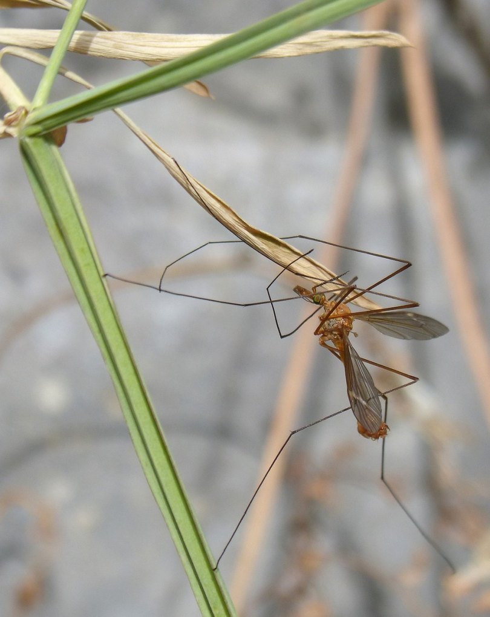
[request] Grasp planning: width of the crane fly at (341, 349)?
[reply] About 3.1cm, judging by the image.
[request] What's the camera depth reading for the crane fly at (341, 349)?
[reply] It's about 9.1cm away.
